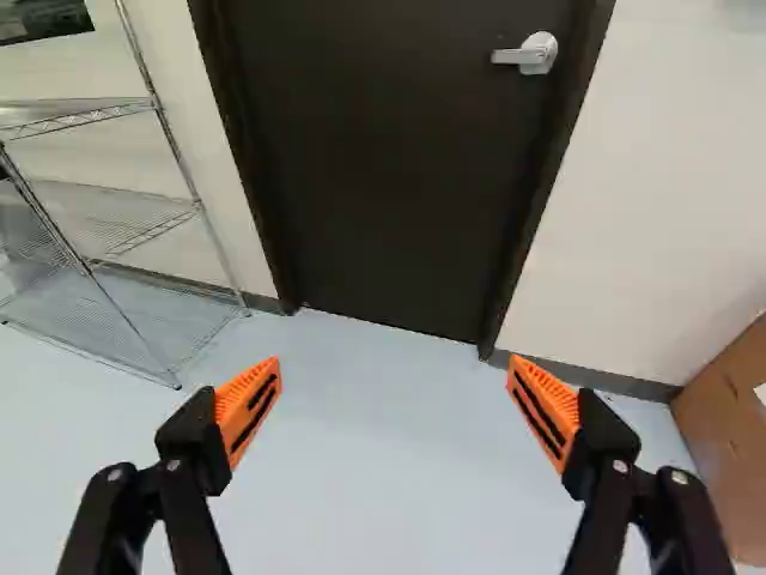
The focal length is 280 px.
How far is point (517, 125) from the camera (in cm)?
74.3
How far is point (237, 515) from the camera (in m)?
0.775
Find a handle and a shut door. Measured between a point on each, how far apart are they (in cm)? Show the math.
Handle: at (522, 54), depth ≈ 63.3 cm
Shut door: at (371, 180), depth ≈ 95.4 cm
Gap in the image plane ≈ 39.7 cm
Depth gap = 95.4 − 63.3 = 32.1 cm
Distance = √(gap in the image plane² + depth gap²) = √(39.7² + 32.1²) = 51.1 cm
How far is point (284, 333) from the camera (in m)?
1.294
